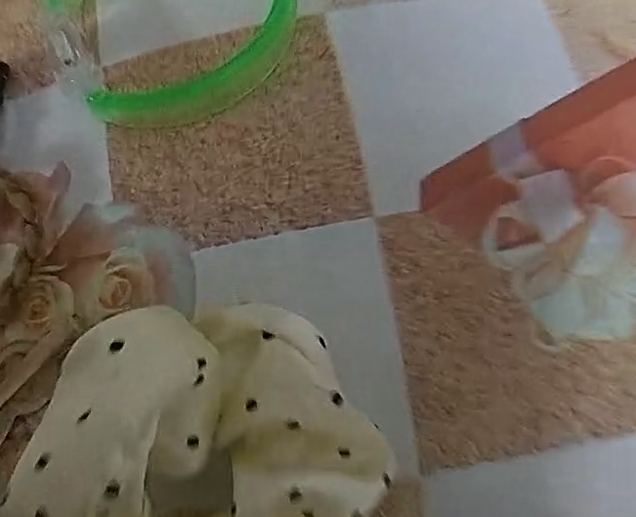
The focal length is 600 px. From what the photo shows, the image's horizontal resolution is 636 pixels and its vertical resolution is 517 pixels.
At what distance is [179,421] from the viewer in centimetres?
9.9

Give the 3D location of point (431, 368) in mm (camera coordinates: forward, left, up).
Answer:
(141, -27, -25)

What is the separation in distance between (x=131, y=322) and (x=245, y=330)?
0.02 m

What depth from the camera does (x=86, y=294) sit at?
15.0cm

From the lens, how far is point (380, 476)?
116 mm

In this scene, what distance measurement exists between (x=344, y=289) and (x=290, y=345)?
35 mm

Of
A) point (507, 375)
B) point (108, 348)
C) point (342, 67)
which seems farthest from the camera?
point (342, 67)

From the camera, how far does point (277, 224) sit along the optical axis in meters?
0.15

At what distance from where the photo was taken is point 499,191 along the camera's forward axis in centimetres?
15.0

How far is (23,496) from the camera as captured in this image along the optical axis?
3.24 inches

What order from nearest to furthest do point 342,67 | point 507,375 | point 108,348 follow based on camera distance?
point 108,348 → point 507,375 → point 342,67

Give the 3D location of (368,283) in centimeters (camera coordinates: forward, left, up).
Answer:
(14.6, -1.2, -0.6)

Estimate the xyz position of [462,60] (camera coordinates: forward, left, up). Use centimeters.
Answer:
(15.9, -4.0, 5.6)

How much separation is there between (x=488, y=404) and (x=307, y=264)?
55 mm

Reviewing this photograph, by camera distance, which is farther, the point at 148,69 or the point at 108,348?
the point at 148,69

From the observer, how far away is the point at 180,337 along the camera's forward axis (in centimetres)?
10.5

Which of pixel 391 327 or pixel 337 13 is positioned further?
pixel 337 13

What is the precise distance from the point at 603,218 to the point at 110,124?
13.4 cm

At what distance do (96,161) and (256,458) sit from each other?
98 mm

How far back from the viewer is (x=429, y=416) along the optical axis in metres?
0.14

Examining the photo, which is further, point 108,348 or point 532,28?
point 532,28

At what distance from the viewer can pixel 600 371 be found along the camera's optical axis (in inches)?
5.43

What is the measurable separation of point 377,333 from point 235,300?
35 millimetres
